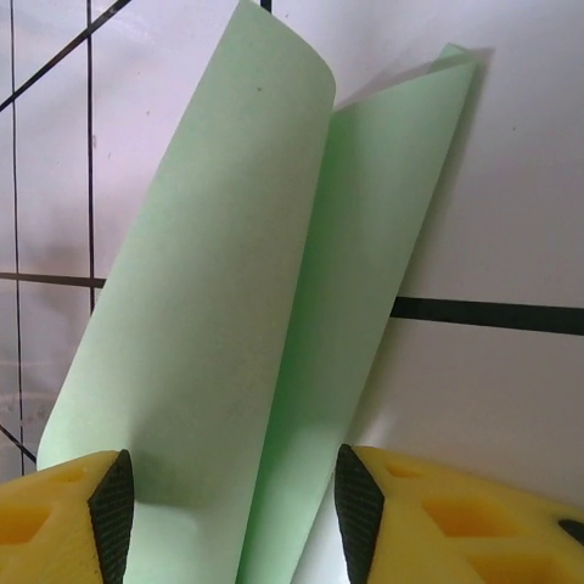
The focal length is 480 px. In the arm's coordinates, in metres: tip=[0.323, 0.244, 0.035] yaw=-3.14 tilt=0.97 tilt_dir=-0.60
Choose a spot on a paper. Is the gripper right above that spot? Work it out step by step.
Paper: at (174, 374)
Where the gripper would land: (267, 465)
Gap right in the picture: about -0.010 m
Gap up in the picture: about 0.019 m
Picture right, in the arm's axes = (cos(yaw), sin(yaw)) = (cos(-3.14), sin(-3.14)) = (-1.000, -0.002)
Picture up, in the arm's axes = (-sin(yaw), cos(yaw)) = (0.002, -1.000)
Move = gap right * picture right + gap up * picture up = -0.010 * (-1.000, -0.002) + 0.019 * (0.002, -1.000) = (0.010, -0.019) m
Target = tip + move = (0.323, 0.244) + (0.010, -0.019) = (0.333, 0.225) m
Length of the move = sqrt(0.010^2 + (-0.019)^2) = 0.021 m
Lined up (within 0.02 m)? 0.021 >= 0.02, so no
